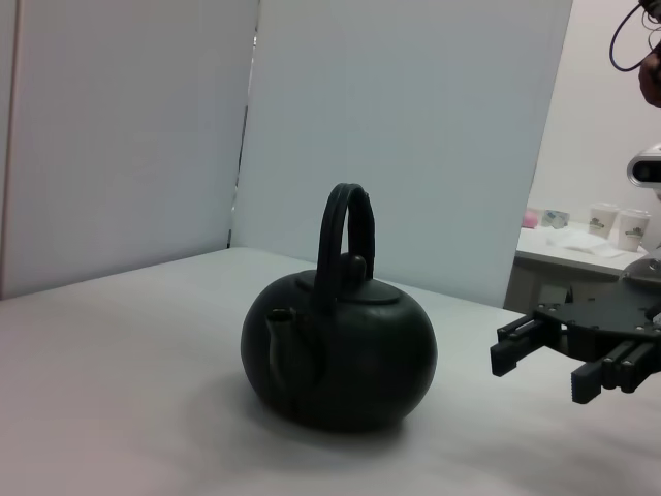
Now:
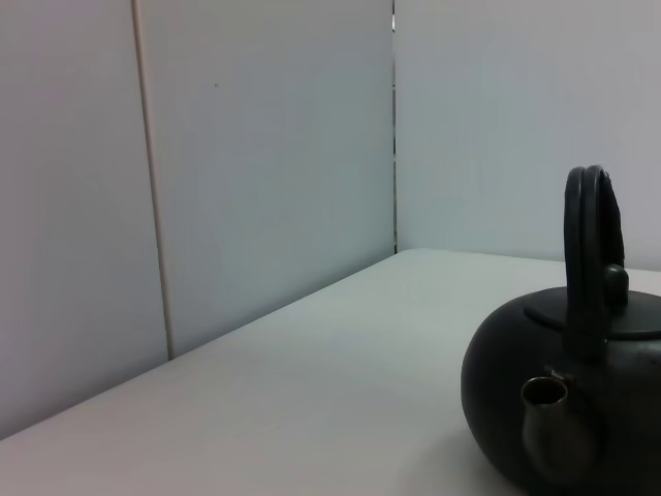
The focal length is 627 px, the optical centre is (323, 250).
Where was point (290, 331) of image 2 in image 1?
[117, 293]
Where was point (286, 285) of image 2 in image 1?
[121, 256]
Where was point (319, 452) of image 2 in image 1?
[124, 375]
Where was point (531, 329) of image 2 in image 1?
[295, 291]
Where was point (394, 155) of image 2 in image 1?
[240, 163]
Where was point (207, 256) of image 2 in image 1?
[50, 215]
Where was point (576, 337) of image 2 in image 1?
[319, 296]
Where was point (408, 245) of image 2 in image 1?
[240, 243]
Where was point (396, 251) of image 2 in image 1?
[228, 246]
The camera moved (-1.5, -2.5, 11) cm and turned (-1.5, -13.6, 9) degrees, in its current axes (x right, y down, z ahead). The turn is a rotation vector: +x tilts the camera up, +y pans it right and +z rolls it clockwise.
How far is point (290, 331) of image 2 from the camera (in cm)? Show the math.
In image 1: (117, 293)
Lens distortion: small
Corrected for the turn = (117, 293) rotated by (1.5, 13.6, -9) degrees = (280, 294)
Parallax in y = 294 - 331 = -37 px
Pixels from centre = 294 - 250 = 44 px
Depth = (focal length * move down - pixels from centre * move ahead) / parallax = (627 * (-2.5) - 44 * 11) / (-37) = (-1567.5 - 484) / (-37) = -2051.5 / (-37) = 55.4 cm
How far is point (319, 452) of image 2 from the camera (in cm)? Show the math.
In image 1: (124, 375)
Lens distortion: small
Corrected for the turn = (124, 375) rotated by (1.5, 13.6, -9) degrees = (298, 370)
Parallax in y = 370 - 452 = -82 px
Pixels from centre = 370 - 250 = 120 px
Depth = (focal length * move down - pixels from centre * move ahead) / parallax = (627 * (-2.5) - 120 * 11) / (-82) = (-1567.5 - 1320) / (-82) = -2887.5 / (-82) = 35.2 cm
